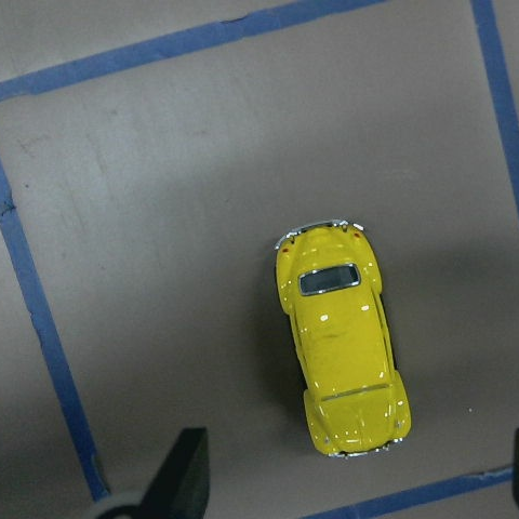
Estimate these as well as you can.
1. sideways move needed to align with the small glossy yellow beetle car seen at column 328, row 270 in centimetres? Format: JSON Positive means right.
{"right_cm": -0.8}
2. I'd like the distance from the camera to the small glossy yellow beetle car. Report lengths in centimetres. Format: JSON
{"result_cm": 21.4}
